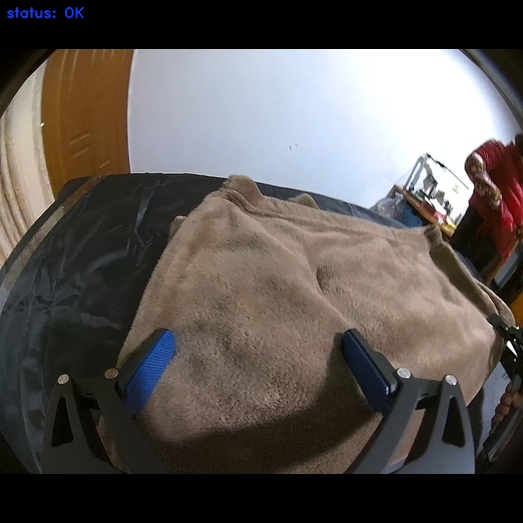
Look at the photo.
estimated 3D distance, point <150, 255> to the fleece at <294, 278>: 13 cm.
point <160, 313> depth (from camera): 11 cm.
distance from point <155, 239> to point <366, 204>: 175 cm.
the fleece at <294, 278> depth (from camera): 12 cm.
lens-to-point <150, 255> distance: 17 cm.
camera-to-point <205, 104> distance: 95 cm.
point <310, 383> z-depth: 8 cm.
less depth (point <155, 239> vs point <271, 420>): Point <271, 420>.
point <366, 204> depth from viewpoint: 147 cm.
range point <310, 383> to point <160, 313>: 9 cm.
